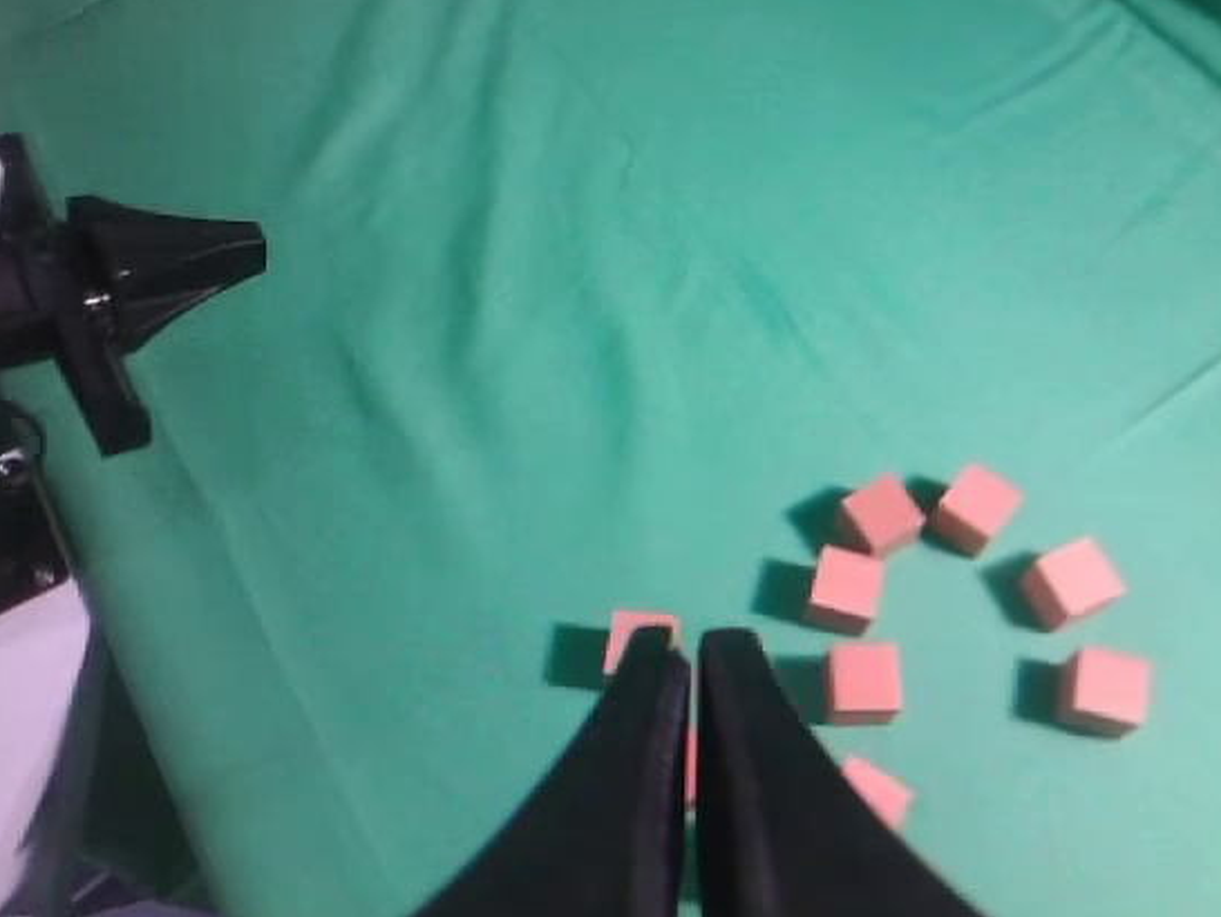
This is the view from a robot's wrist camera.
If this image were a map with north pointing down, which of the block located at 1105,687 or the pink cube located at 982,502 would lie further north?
the block

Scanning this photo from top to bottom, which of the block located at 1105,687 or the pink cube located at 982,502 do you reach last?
the block

